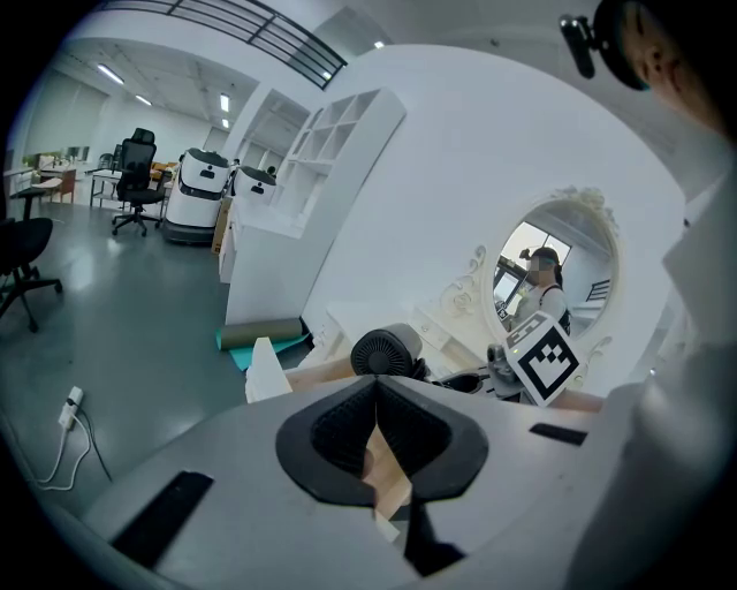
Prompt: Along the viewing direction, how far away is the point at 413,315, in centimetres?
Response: Its depth is about 64cm.

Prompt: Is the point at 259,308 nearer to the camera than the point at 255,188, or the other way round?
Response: That's the point at 259,308.

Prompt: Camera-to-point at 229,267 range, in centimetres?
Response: The depth is 125cm.

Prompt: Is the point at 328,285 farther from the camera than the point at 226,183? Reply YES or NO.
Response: NO

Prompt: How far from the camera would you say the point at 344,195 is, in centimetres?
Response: About 104cm.

